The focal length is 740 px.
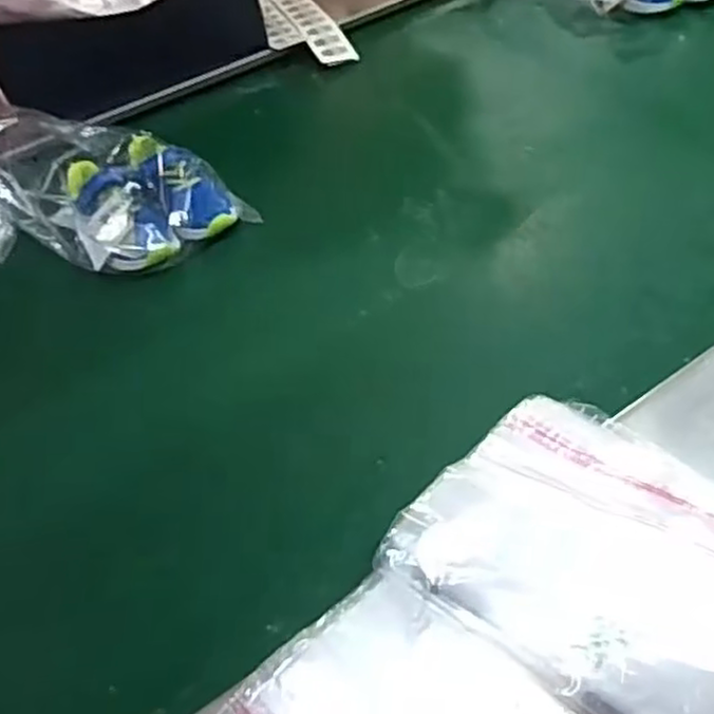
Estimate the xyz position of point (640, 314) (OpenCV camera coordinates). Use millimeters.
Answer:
(294, -44, 742)

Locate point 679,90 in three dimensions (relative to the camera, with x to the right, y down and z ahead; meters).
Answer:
(0.447, -0.364, 1.017)

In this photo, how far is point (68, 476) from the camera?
2.272 feet

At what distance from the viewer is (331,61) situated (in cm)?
113.9

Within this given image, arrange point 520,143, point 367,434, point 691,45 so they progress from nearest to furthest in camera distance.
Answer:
point 367,434
point 520,143
point 691,45

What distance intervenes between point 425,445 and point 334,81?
0.670 meters

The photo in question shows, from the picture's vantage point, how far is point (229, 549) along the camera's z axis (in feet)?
2.032

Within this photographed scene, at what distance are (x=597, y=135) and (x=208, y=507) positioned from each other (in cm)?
67.8

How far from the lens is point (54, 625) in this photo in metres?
0.595

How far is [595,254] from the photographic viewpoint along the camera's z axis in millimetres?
811

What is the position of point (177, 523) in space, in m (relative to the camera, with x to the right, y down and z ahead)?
(-0.150, 0.145, 0.649)

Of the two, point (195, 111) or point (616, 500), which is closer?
point (616, 500)

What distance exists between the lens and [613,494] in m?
0.514

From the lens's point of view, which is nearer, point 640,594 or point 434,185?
point 640,594

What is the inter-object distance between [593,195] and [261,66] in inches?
21.71

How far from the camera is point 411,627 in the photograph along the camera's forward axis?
20.06 inches

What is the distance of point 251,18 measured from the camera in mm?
1099

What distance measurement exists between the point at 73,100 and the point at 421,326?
0.601m

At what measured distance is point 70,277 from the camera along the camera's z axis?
2.913ft

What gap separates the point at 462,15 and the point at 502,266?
57.8cm

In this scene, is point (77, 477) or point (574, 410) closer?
point (574, 410)

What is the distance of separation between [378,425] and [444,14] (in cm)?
80.9

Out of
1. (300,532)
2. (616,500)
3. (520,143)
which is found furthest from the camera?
(520,143)
